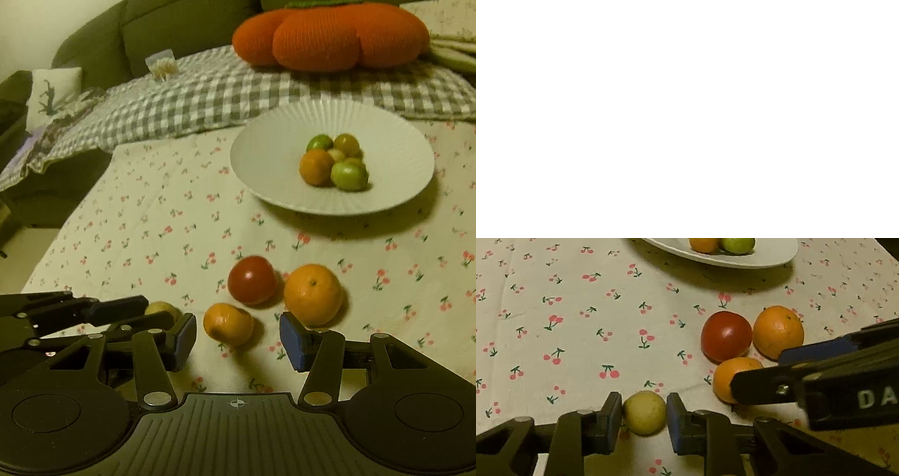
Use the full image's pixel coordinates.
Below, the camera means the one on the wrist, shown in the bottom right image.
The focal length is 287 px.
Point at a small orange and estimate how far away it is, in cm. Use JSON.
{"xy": [725, 378], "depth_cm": 17.0}
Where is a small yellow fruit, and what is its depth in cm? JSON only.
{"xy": [644, 412], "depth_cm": 15.6}
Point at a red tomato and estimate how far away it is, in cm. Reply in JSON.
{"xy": [726, 335], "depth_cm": 19.2}
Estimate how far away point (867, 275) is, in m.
0.319
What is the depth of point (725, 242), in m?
0.277
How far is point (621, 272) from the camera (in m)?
0.272
